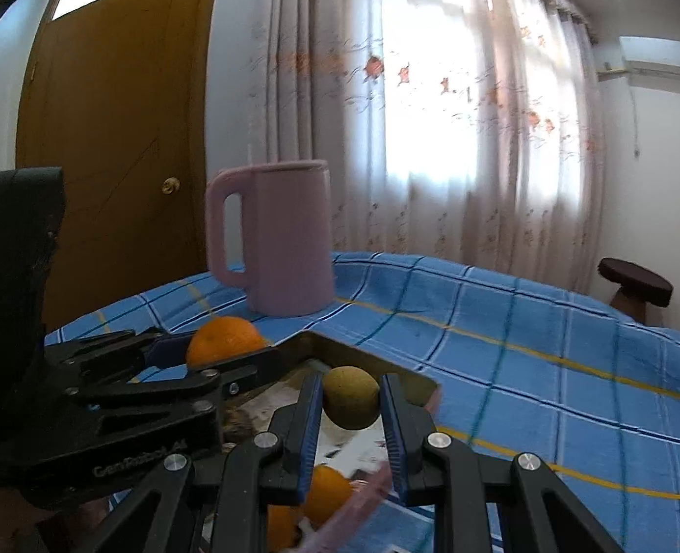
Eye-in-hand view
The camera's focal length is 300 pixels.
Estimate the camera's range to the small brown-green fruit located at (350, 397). approx. 11.5 centimetres
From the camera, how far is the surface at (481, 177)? approx. 123.0 centimetres
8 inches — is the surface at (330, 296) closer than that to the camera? no
